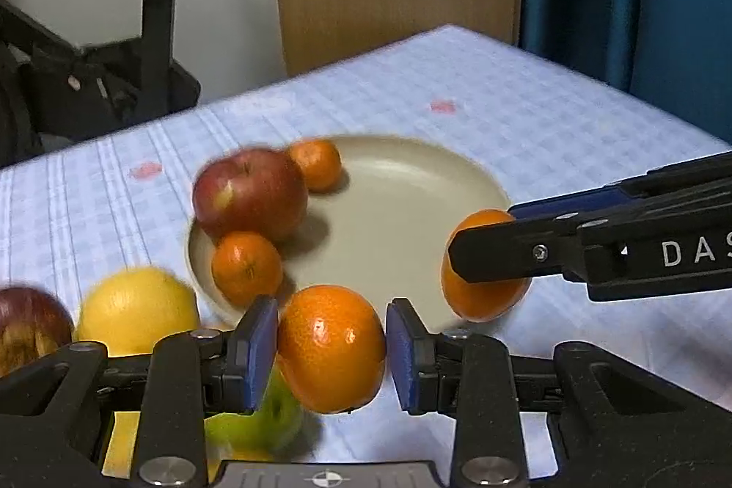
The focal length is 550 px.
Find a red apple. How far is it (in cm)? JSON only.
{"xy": [254, 188], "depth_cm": 30.4}
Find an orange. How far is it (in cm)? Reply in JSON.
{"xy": [331, 348], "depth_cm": 13.9}
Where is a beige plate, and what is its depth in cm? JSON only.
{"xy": [376, 238], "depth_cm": 33.3}
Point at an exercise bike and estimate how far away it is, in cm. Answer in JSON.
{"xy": [1, 89], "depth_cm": 102.0}
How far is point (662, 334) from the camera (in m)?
0.252
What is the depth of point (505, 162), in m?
0.397
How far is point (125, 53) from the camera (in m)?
1.044
